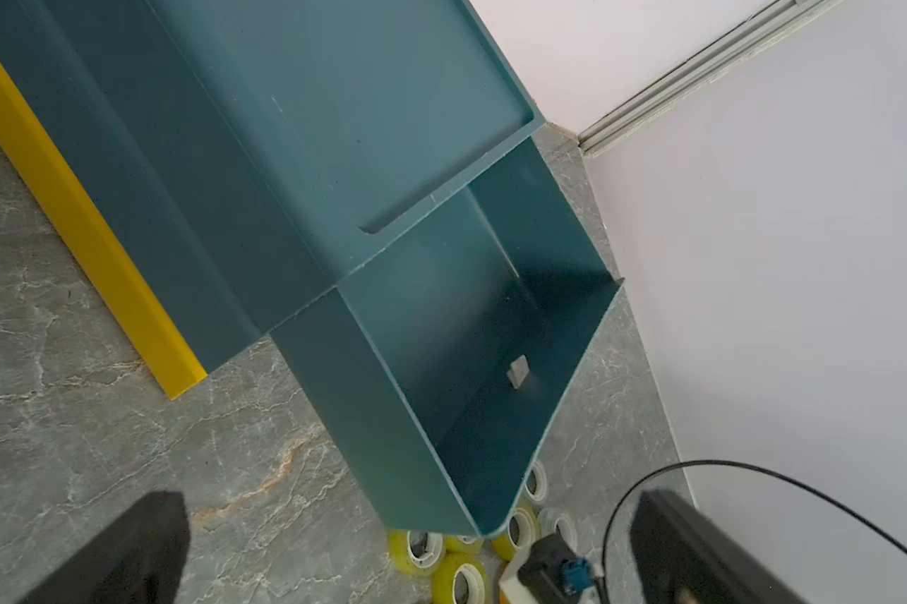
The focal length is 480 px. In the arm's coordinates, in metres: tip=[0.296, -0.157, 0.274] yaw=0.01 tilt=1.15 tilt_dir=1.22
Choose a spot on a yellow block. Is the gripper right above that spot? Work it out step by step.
Yellow block: pixel (11, 121)
Going straight down, the gripper lands at: (124, 545)
Error right in the image ≈ -0.121 m
Error up in the image ≈ 0.190 m
Image right, in the arm's axes = (cos(yaw), sin(yaw)) = (cos(0.01), sin(0.01)) = (1.000, 0.010)
Image up, in the arm's axes = (-sin(yaw), cos(yaw)) = (-0.010, 1.000)
Move = error right * image right + error up * image up = -0.121 * (1.000, 0.010) + 0.190 * (-0.010, 1.000) = (-0.123, 0.189) m
Target = tip + move = (0.296, -0.157) + (-0.123, 0.189) = (0.173, 0.032) m
Distance to move = sqrt((-0.123)^2 + 0.189^2) = 0.225 m
Lined up (within 0.02 m)? 0.225 >= 0.02, so no
